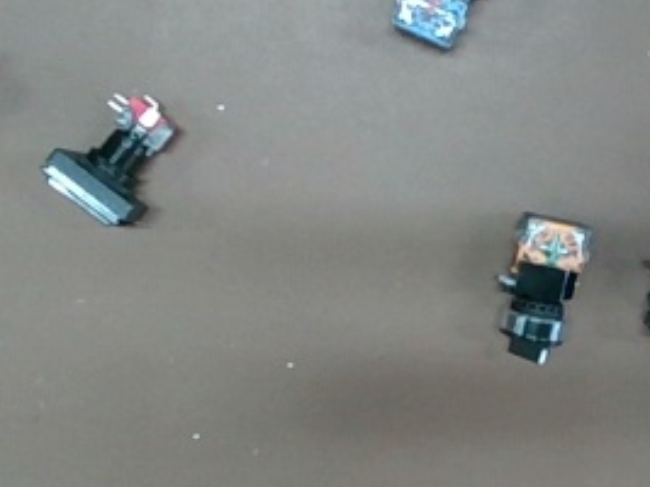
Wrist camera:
If I'm looking through this camera, how far away is the surface at (548, 480)?
Answer: 52.4 cm
Taking depth into account, what's the distance between the surface at (322, 13) and the surface at (57, 230)?
Answer: 18.6 cm
Please tell me the depth of the surface at (161, 171) as seen from the camera.
Answer: 52.0 cm
How far is the surface at (325, 93) from where the picture was taken?
Answer: 50.5 cm
Give me the range from the camera to the surface at (488, 76).
Answer: 49.4 cm
